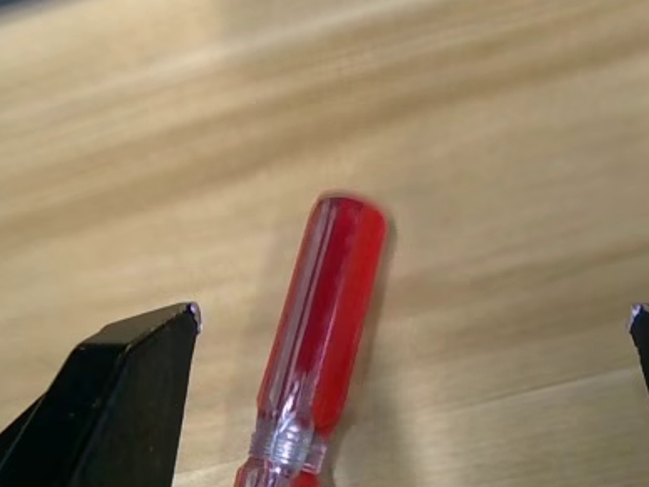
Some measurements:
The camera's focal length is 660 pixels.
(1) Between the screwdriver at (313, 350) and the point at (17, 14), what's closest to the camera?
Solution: the screwdriver at (313, 350)
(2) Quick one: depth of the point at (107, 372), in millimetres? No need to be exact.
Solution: 74mm
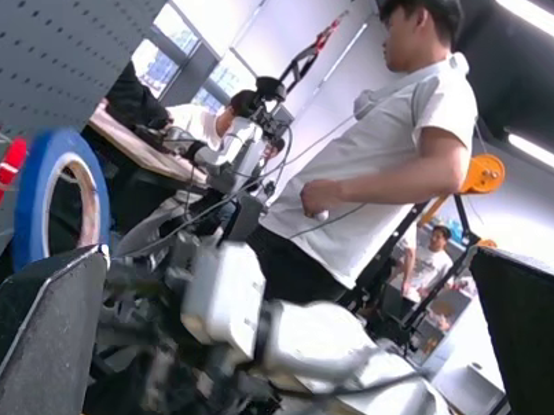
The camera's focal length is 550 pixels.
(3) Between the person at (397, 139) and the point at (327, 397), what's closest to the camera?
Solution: the point at (327, 397)
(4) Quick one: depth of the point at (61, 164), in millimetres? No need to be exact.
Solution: 286mm
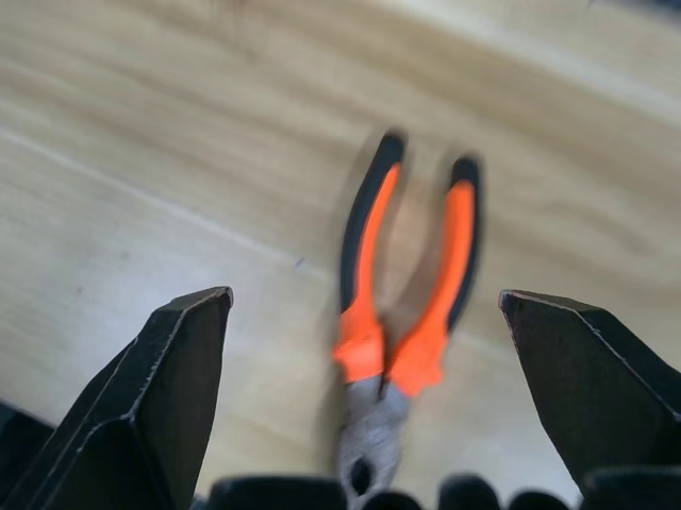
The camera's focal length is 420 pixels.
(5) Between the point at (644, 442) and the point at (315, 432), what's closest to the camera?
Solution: the point at (644, 442)
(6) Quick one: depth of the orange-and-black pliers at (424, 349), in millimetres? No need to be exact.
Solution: 178mm
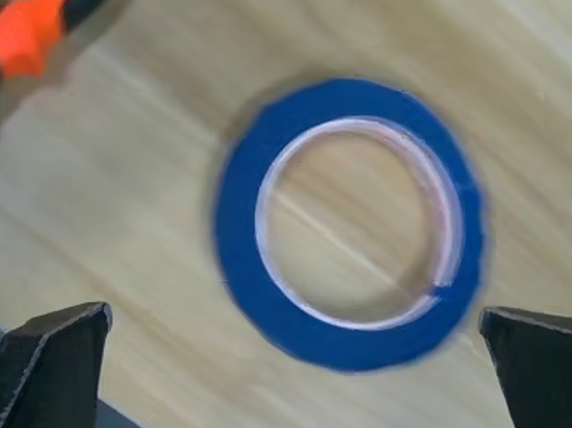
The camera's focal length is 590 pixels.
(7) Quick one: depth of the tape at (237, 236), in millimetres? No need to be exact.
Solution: 203mm
